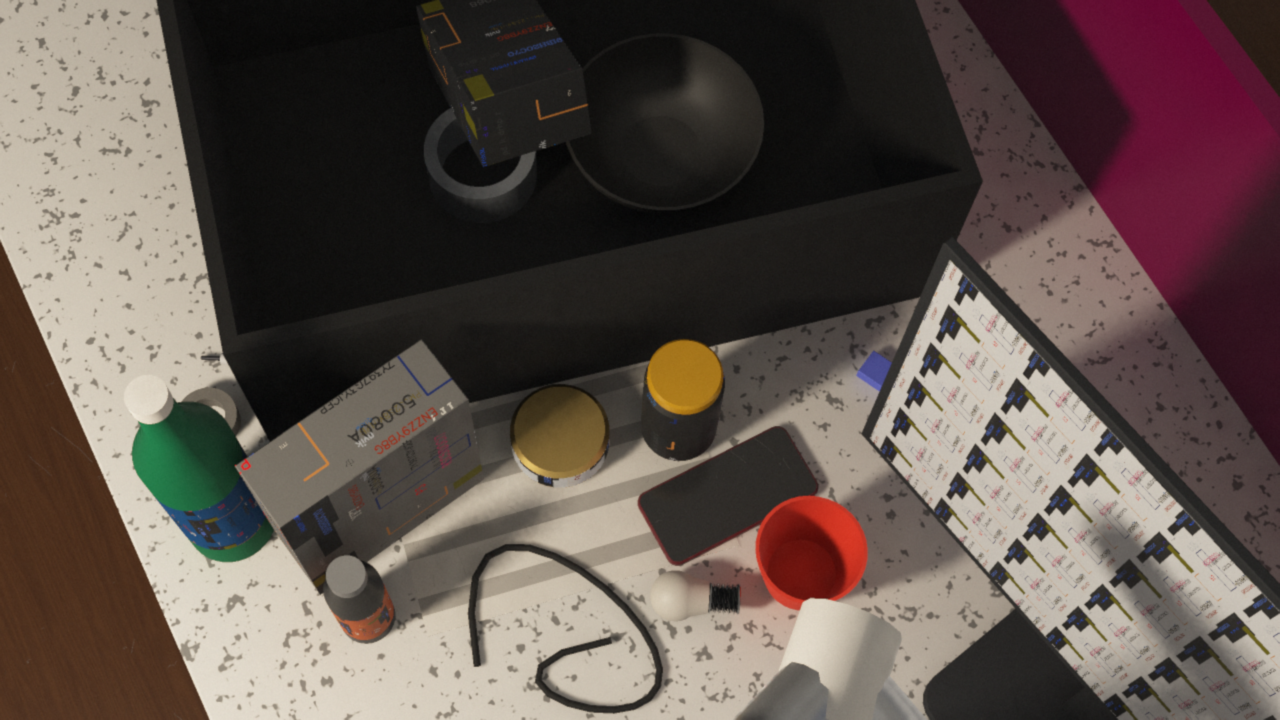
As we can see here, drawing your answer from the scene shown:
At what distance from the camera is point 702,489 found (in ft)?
4.87

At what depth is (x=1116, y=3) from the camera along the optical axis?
4.675ft

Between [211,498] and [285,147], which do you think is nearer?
[211,498]

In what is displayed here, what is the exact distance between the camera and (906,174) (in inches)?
59.66

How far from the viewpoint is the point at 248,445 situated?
1499 millimetres

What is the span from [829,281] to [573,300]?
0.781 ft

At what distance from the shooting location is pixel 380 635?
1427 mm

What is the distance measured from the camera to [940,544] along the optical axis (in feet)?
4.86

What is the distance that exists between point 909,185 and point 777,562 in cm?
34.0

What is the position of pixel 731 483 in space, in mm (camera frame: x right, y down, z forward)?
(78, 106, 1487)

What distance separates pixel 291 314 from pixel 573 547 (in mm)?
330

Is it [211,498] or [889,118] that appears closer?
[211,498]

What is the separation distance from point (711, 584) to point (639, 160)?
41.1cm

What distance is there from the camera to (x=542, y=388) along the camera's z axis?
4.884 feet

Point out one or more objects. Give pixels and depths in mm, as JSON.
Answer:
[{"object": "bottle", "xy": [358, 600], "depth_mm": 1335}]

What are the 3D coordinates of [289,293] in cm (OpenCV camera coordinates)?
(-31.3, -5.9, 154.9)

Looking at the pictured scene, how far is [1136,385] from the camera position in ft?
5.05

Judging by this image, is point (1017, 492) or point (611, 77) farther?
point (611, 77)
